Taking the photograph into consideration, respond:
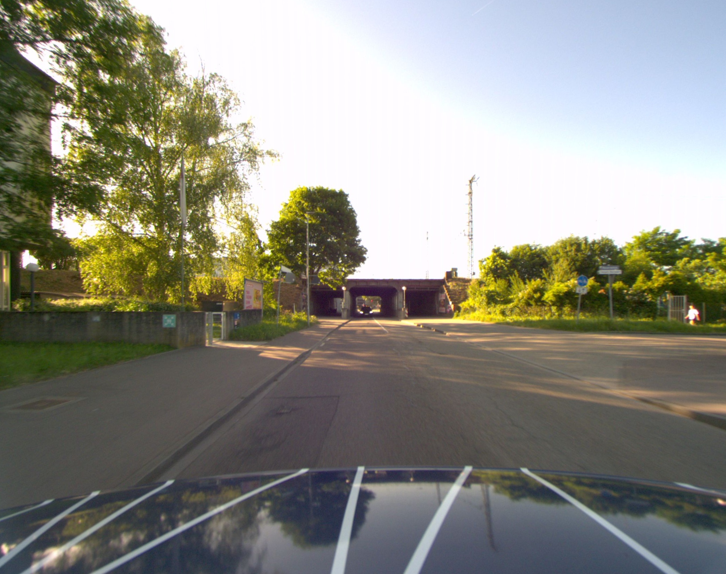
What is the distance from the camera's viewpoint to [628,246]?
43.7m

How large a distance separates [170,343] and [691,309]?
30.9 m

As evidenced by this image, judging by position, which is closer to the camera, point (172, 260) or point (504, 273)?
point (172, 260)

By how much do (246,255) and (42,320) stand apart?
56.7 ft

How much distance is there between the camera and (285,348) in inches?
486

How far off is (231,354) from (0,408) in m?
5.86

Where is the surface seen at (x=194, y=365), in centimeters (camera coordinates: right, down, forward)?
(-454, 212, 842)

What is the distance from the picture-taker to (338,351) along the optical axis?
11.7m

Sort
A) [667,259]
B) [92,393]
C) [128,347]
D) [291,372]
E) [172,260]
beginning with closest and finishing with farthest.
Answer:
1. [92,393]
2. [291,372]
3. [128,347]
4. [172,260]
5. [667,259]

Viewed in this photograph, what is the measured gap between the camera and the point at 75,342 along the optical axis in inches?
395

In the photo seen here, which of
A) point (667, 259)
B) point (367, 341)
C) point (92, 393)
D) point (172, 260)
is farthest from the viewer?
point (667, 259)

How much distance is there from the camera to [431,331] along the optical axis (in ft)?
70.2

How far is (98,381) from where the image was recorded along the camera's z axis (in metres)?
6.41

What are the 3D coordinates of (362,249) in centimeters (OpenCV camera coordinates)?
(-7, -373, 3232)

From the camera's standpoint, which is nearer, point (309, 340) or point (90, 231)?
point (309, 340)

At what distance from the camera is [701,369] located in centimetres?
779

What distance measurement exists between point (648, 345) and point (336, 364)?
473 inches

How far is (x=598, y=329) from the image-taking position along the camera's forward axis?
16.1 m

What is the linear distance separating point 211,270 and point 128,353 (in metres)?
14.2

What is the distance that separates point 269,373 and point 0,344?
970 cm

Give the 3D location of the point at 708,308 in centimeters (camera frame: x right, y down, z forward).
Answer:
(2351, 148, 2176)

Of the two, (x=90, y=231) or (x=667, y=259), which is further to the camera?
(x=667, y=259)

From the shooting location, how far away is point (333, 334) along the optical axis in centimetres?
1840
